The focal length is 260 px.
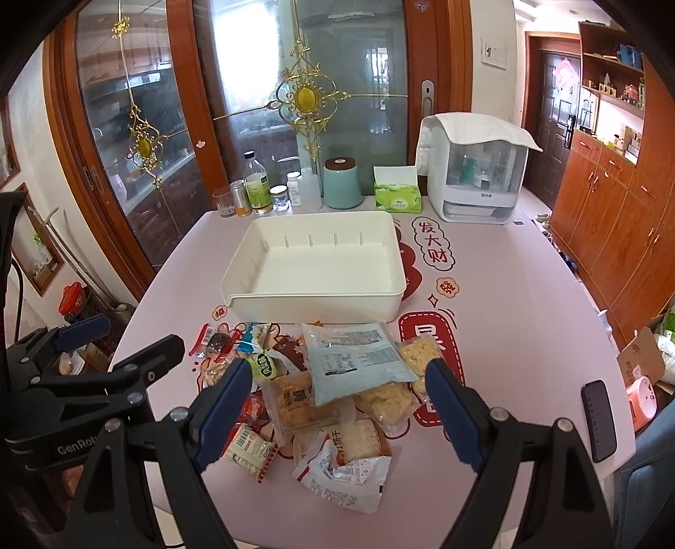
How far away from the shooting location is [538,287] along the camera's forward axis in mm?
461

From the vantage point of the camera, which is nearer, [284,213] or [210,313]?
[210,313]

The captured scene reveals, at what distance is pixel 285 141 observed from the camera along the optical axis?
67.8 centimetres

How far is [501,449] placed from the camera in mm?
56

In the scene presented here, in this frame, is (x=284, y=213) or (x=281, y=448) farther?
(x=284, y=213)

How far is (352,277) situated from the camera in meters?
0.53

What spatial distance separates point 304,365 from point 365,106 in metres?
0.69

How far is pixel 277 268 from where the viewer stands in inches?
22.15

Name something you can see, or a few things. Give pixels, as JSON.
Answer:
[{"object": "black phone", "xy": [598, 420]}]

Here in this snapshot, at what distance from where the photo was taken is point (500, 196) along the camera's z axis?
0.55 meters

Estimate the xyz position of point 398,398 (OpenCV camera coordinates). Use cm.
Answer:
(8.1, 14.4, 31.8)

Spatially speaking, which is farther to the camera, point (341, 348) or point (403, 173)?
point (403, 173)

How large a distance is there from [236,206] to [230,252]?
7.87 inches

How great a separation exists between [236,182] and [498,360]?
2.650 ft

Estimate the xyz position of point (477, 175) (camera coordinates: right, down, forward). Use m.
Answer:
(0.354, -0.293, 0.541)

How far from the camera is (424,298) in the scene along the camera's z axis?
0.47m

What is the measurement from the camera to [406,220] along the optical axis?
661mm

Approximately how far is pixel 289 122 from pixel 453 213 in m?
0.54
